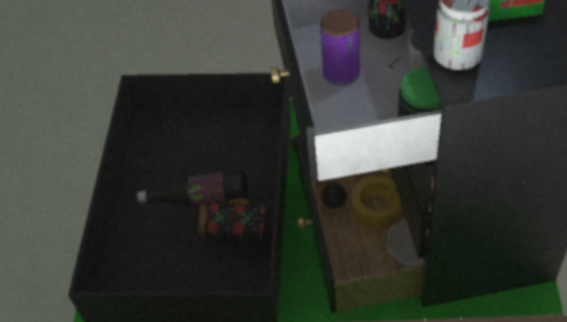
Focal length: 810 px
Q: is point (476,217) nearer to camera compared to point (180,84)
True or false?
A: true
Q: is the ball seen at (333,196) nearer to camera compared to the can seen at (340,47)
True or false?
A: false
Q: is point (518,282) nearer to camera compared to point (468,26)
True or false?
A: false
